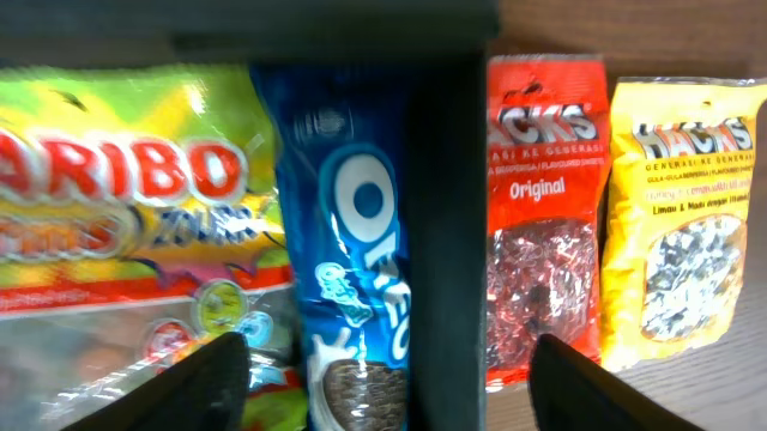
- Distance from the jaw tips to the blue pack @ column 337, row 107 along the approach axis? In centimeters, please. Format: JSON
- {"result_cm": 5.5}
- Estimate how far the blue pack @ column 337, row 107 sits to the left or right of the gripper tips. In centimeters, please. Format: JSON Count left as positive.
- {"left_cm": 1.5}
